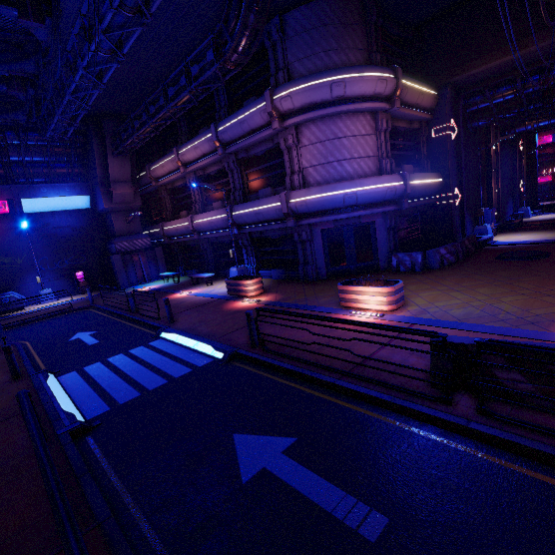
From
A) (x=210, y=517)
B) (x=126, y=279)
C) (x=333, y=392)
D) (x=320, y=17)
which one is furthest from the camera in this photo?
(x=126, y=279)

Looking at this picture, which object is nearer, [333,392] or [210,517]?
[210,517]

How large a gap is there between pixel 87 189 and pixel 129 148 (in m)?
6.08

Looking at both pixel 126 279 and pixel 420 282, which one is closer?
pixel 420 282

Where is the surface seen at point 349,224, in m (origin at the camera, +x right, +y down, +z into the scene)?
(3.72, -2.71, 16.29)

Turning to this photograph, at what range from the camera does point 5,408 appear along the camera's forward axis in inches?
312

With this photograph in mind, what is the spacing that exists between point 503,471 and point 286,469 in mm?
2891

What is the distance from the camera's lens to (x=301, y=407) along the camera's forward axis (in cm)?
617

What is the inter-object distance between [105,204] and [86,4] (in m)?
17.0

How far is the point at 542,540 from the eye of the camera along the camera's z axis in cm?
316

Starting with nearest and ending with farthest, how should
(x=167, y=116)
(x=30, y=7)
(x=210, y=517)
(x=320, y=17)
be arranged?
(x=210, y=517) < (x=30, y=7) < (x=320, y=17) < (x=167, y=116)

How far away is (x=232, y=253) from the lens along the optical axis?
65.1 ft

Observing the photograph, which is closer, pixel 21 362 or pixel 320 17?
pixel 21 362

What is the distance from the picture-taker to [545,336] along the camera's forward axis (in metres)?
6.82

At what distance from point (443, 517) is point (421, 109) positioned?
63.6ft

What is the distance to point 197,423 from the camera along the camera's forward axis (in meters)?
6.25

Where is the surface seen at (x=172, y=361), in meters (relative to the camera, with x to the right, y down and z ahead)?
(-3.14, 2.54, 9.62)

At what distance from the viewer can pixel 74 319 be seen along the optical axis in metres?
18.1

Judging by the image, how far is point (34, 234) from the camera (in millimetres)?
25307

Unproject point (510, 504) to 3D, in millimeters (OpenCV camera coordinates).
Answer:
(2705, 2636, 3582)

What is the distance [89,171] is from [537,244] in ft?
102

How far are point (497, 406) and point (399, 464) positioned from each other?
1942 mm

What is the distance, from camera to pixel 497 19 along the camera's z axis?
15.2 meters
